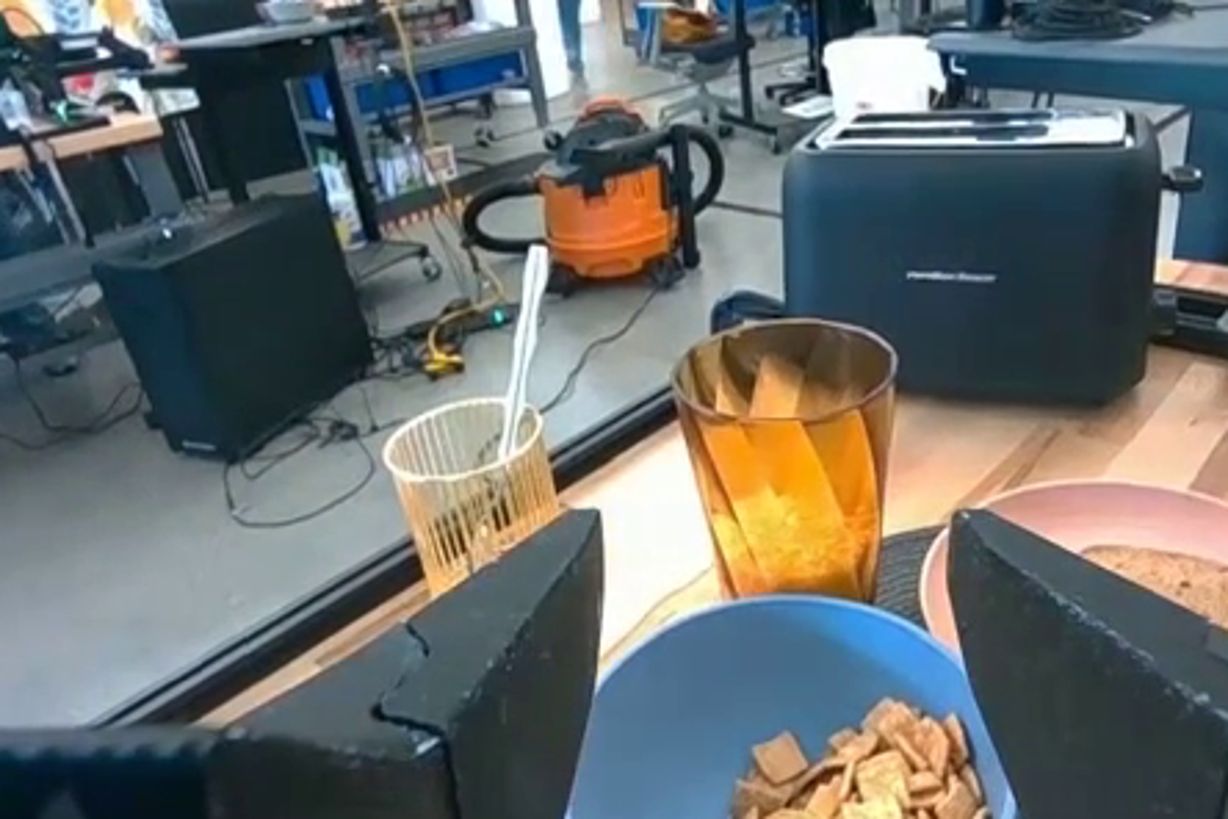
How wide is the amber tumbler at (784, 383) from the gripper's point of view?
7.7cm
In terms of depth, which comes first from the camera: the brown toast slice at (1190, 579) or the bowl at (764, 668)?
the bowl
Estimate the actual length of the amber tumbler at (784, 383).
11.6cm
Range to the amber tumbler at (784, 383)?
40.3cm
